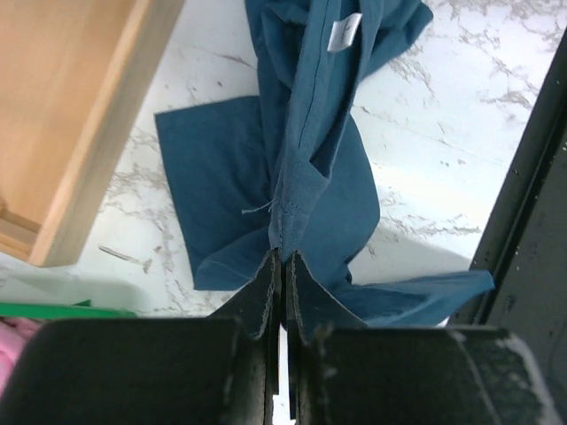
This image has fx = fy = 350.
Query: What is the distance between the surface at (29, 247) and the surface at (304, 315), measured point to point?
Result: 34.9 centimetres
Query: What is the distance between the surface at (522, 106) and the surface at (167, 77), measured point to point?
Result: 38.0 centimetres
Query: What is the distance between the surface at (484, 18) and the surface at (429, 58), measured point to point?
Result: 7.3 centimetres
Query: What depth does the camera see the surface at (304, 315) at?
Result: 8.1 centimetres
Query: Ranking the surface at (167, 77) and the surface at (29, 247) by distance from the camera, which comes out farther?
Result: The surface at (167, 77)
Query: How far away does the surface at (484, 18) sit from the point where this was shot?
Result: 36.5 centimetres
